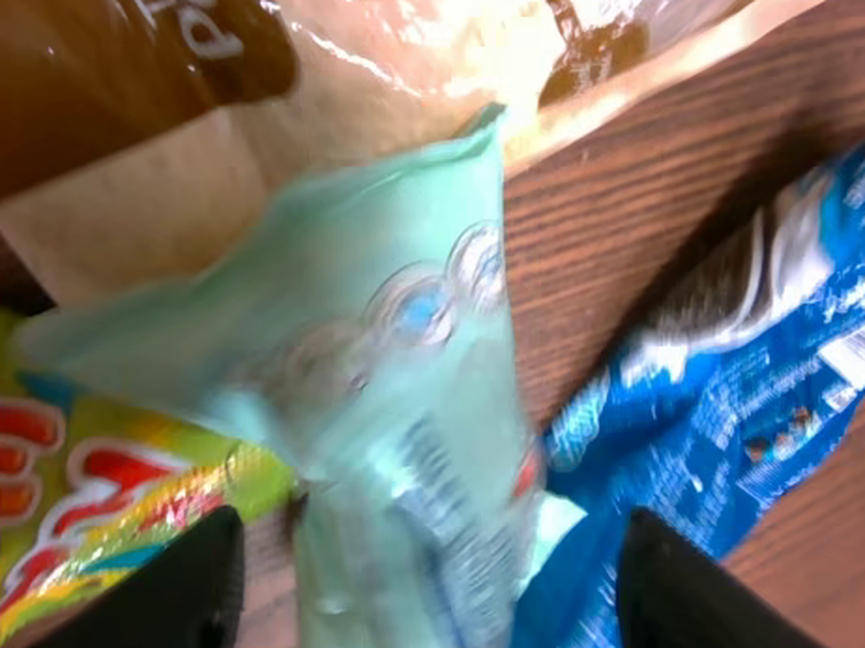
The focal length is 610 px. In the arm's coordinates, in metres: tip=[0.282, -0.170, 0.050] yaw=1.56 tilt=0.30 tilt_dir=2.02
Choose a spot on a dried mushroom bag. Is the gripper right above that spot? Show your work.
Dried mushroom bag: pixel (124, 107)
Spot straight below the gripper: (399, 496)
Error right in the image ≈ -0.040 m
Error up in the image ≈ 0.064 m
Image right, in the arm's axes = (cos(yaw), sin(yaw)) = (cos(1.56), sin(1.56)) = (0.011, 1.000)
Image up, in the arm's axes = (-sin(yaw), cos(yaw)) = (-1.000, 0.011)
Move = error right × image right + error up × image up = -0.040 × (0.011, 1.000) + 0.064 × (-1.000, 0.011) = (-0.064, -0.039) m
Goal = tip + move = (0.282, -0.170) + (-0.064, -0.039) = (0.218, -0.209) m
Distance to move = √((-0.064)² + (-0.039)²) = 0.075 m
Lined up (within 0.02 m)? 0.075 ≥ 0.02, so no
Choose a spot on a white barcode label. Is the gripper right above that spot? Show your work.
White barcode label: pixel (856, 354)
Spot straight below the gripper: (399, 496)
Error right in the image ≈ 0.114 m
Error up in the image ≈ 0.010 m
Image right, in the arm's axes = (cos(yaw), sin(yaw)) = (cos(1.56), sin(1.56)) = (0.011, 1.000)
Image up, in the arm's axes = (-sin(yaw), cos(yaw)) = (-1.000, 0.011)
Move = error right × image right + error up × image up = 0.114 × (0.011, 1.000) + 0.010 × (-1.000, 0.011) = (-0.009, 0.114) m
Goal = tip + move = (0.282, -0.170) + (-0.009, 0.114) = (0.273, -0.056) m
Distance to move = √((-0.009)² + 0.114²) = 0.114 m
Lined up (within 0.02 m)? 0.114 ≥ 0.02, so no
